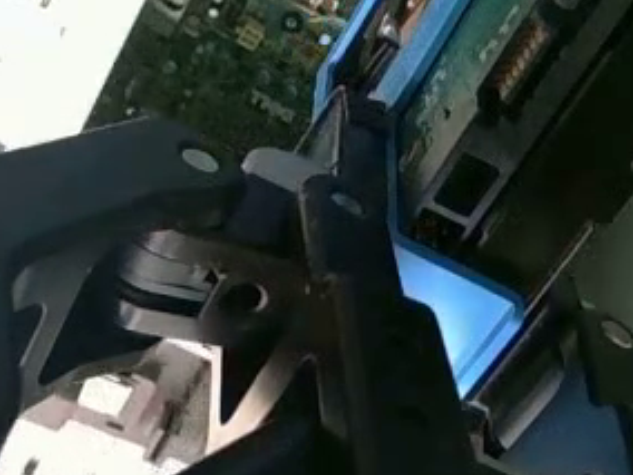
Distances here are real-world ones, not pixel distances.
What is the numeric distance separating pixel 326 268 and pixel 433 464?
0.03 metres

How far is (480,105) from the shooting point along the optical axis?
125 millimetres

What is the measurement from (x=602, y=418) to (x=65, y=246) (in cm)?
6.3

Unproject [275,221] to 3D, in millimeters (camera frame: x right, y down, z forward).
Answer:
(-5, -2, 116)

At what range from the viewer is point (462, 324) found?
132mm

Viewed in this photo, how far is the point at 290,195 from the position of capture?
4.72 inches

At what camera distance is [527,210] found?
12.9 centimetres

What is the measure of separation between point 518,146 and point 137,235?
0.06 m

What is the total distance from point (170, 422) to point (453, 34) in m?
0.49

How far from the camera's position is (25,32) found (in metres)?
0.32

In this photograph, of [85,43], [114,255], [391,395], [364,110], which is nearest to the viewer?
[391,395]

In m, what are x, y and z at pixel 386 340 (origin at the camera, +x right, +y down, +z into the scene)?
(0.007, 0.010, 0.089)

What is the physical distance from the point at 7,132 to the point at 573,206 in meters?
0.27

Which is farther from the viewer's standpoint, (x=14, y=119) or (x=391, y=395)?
(x=14, y=119)

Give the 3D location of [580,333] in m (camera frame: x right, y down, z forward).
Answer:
(0.037, 0.013, 0.122)

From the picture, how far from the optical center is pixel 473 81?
0.13 meters

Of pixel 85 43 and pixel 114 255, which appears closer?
pixel 114 255

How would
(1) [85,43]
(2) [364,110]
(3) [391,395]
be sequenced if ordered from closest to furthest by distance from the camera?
1. (3) [391,395]
2. (2) [364,110]
3. (1) [85,43]

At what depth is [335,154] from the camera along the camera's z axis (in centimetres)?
13.9

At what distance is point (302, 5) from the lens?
1.464ft

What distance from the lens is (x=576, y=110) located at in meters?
0.12

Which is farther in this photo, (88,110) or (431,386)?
(88,110)

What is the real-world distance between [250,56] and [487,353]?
1.157ft
